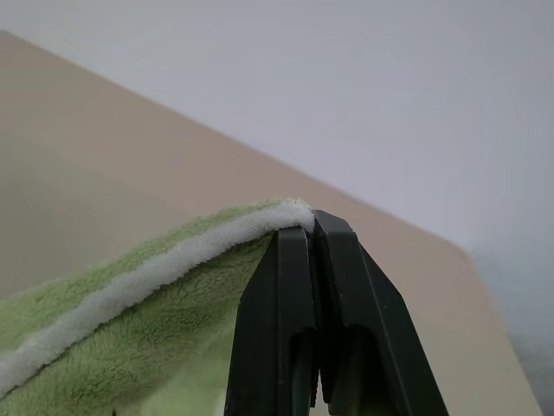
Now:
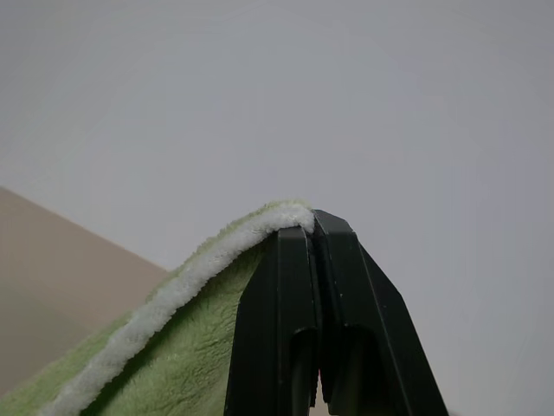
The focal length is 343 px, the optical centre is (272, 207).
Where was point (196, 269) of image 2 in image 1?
moved
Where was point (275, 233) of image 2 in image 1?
on the gripper
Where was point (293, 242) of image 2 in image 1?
on the gripper
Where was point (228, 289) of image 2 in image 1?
moved
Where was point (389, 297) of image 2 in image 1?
on the gripper
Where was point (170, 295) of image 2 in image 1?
moved
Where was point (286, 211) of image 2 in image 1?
moved
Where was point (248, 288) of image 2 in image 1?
on the gripper
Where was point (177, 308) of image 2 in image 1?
on the gripper
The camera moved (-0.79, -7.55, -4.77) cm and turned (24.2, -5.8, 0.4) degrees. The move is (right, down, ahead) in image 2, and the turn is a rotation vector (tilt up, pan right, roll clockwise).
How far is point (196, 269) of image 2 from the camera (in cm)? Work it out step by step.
In image 1: it moved, so can't triangulate
Depth ≈ 8.3 cm
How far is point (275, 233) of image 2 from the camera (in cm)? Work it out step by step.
In image 1: it moves with the camera, so can't triangulate
Depth ≈ 8.2 cm
